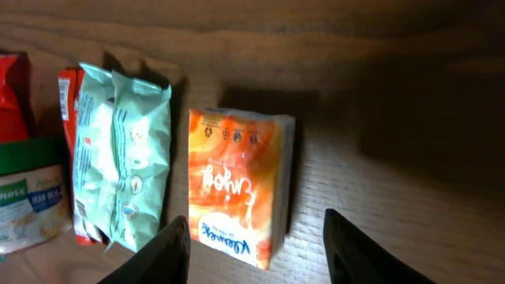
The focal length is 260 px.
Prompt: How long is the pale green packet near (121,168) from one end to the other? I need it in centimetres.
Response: Best guess, 11.2 centimetres.

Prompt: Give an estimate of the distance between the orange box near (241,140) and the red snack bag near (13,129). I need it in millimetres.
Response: I get 254 millimetres.

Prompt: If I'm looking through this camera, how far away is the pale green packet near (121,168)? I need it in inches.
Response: The pale green packet near (121,168) sits about 6.8 inches away.

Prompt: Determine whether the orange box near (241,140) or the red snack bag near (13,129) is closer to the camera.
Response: the orange box

